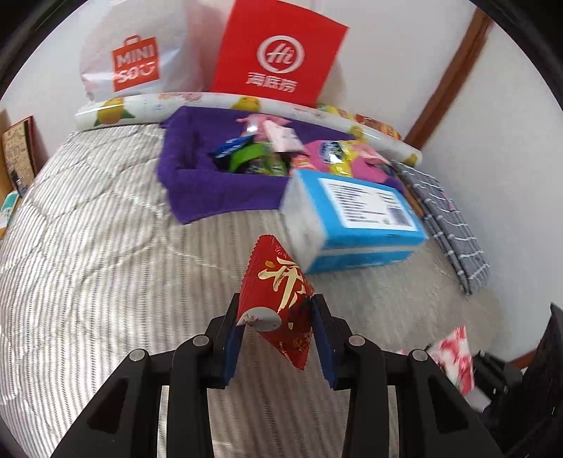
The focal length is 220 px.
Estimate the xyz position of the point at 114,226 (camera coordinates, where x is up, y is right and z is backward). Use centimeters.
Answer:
(1.8, -15.8, -16.6)

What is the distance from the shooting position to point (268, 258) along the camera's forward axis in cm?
11.0

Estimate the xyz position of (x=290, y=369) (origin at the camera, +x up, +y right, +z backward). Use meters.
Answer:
(-0.093, 0.010, -0.144)

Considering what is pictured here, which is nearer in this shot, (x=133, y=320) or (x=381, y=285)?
(x=133, y=320)

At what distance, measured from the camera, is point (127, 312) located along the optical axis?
0.129 meters

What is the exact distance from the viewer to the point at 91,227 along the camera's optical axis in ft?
0.510

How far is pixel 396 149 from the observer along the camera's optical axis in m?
0.476

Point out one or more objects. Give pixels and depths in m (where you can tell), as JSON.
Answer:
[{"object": "red paper bag", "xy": [277, 56]}, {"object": "purple fabric bin", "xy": [197, 175], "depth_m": 0.182}, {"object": "grey checked cloth", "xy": [447, 226], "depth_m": 0.310}, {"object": "patterned roll", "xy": [147, 107], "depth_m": 0.256}, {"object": "blue tissue pack", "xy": [355, 226], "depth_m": 0.173}, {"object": "white Miniso bag", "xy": [137, 59]}]

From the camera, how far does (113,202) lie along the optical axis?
18.1 cm

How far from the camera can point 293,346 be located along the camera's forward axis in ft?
0.355

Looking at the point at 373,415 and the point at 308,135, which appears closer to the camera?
the point at 373,415

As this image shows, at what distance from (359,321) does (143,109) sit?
0.426 m

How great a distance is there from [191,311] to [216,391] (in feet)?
0.203

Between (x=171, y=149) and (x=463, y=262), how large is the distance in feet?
1.513

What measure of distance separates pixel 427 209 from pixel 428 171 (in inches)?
16.01

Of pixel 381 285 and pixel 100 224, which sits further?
pixel 381 285

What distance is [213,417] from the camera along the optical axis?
0.106 meters

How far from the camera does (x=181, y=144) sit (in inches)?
8.35
